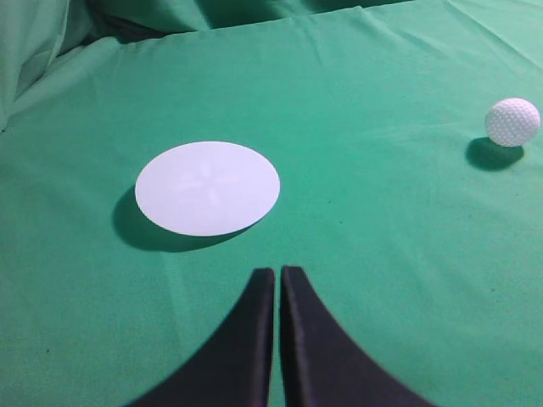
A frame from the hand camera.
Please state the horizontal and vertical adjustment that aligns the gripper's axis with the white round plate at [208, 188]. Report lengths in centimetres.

5.6 left, 4.9 down

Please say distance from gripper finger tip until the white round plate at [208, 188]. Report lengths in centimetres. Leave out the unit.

23.0

